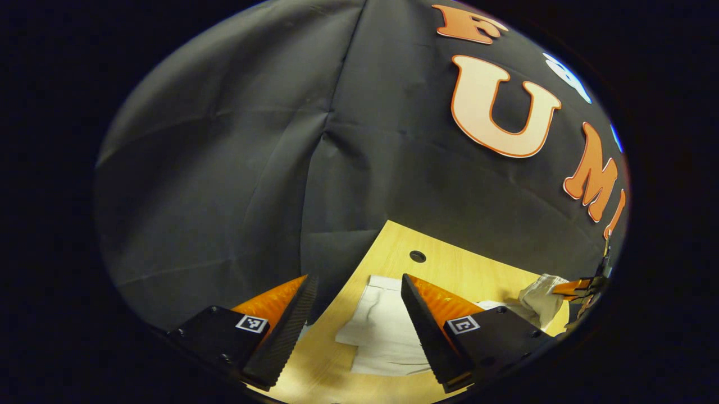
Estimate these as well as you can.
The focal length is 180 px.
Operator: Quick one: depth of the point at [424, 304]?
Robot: 9.5 centimetres
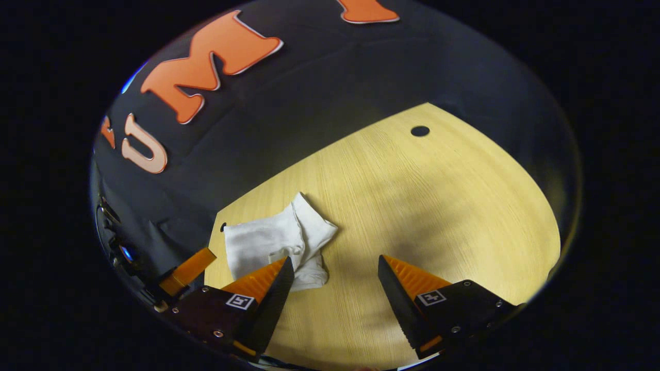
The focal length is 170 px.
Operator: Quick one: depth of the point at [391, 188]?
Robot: 36.7 centimetres
